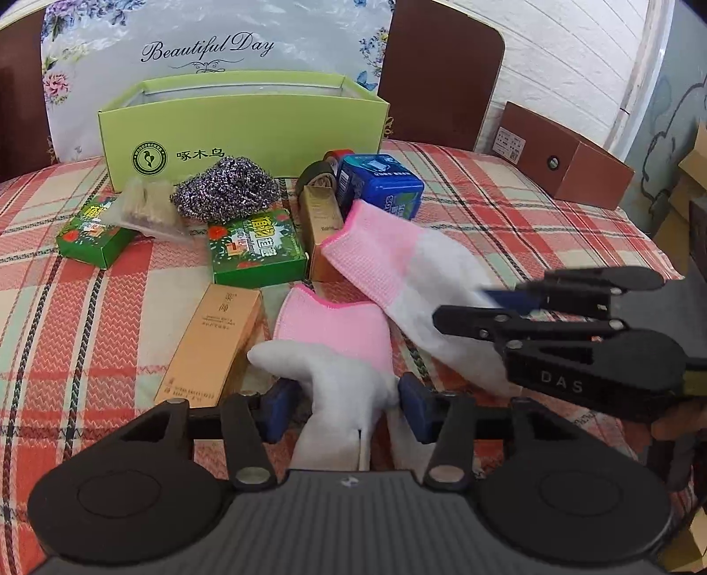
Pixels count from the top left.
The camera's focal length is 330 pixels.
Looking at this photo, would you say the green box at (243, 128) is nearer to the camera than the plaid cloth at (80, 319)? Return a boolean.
false
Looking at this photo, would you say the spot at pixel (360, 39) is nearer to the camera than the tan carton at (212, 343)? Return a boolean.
false
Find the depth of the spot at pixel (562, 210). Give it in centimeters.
42.3 cm
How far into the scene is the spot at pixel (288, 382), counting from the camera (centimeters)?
13.0 cm
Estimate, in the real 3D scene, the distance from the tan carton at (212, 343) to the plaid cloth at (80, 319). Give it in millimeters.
113 mm
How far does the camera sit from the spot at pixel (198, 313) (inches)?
6.3 in
